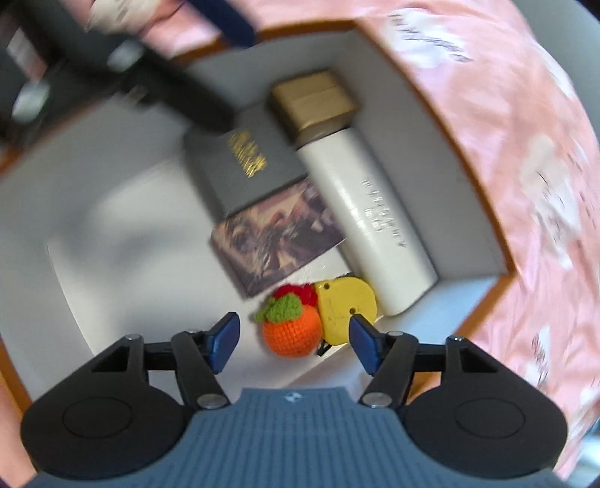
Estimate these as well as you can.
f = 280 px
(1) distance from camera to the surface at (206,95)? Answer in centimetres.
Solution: 8.1
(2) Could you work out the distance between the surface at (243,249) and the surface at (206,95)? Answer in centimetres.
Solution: 12.9
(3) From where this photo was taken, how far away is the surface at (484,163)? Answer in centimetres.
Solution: 25.4
